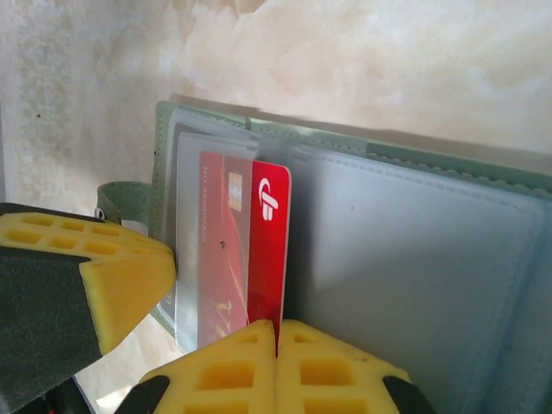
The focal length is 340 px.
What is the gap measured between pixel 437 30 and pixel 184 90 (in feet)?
0.332

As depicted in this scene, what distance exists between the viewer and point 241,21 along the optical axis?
0.114 meters

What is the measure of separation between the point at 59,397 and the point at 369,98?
1.202 feet

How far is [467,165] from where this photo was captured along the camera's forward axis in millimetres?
69

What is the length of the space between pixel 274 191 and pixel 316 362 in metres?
0.043

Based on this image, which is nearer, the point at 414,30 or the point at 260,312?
the point at 414,30

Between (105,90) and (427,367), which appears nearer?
(427,367)

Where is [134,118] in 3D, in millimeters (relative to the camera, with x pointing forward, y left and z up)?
(176, 74, 48)

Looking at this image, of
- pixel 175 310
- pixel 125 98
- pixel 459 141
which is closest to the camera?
pixel 459 141

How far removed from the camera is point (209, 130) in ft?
0.411

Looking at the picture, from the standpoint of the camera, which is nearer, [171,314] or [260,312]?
[260,312]

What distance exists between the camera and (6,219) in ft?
0.404

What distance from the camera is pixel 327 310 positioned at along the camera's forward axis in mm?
93

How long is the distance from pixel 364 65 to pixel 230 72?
2.11 inches

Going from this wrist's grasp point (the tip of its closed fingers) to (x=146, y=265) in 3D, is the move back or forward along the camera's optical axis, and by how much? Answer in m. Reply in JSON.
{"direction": "forward", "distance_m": 0.034}

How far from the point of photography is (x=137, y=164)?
0.579 ft

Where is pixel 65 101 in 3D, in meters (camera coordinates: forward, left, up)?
(0.254, 0.159, 0.083)

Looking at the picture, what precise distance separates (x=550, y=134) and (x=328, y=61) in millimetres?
54

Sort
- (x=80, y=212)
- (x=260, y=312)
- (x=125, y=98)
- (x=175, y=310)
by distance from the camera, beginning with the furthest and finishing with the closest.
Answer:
1. (x=80, y=212)
2. (x=125, y=98)
3. (x=175, y=310)
4. (x=260, y=312)

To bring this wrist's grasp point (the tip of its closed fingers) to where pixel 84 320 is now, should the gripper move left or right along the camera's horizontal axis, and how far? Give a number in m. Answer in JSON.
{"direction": "left", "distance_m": 0.064}

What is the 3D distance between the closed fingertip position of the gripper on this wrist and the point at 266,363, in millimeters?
26

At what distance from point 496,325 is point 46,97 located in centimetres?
35.3

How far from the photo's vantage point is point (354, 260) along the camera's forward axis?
0.085 metres

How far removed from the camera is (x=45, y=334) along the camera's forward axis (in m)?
0.106

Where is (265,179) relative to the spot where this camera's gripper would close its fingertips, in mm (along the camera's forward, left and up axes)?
(0, 4, 44)

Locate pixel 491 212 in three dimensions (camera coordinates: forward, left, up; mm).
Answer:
(63, -41, 0)

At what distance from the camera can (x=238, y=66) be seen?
11.6 centimetres
